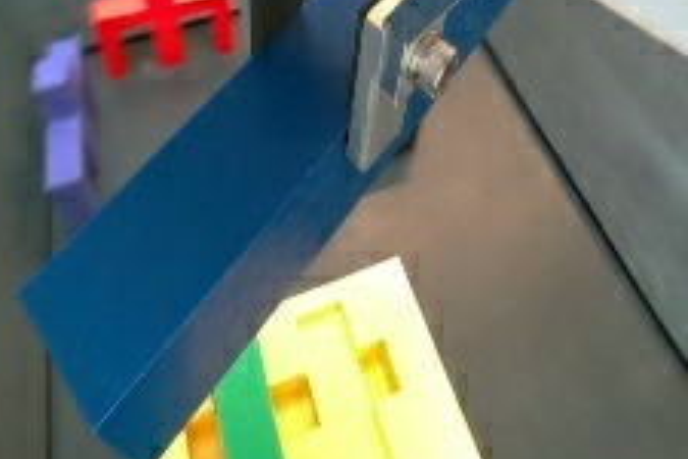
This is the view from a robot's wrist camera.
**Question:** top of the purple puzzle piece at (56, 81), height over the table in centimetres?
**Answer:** 9.9 centimeters

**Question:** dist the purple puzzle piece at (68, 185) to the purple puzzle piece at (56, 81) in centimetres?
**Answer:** 7.5 centimeters

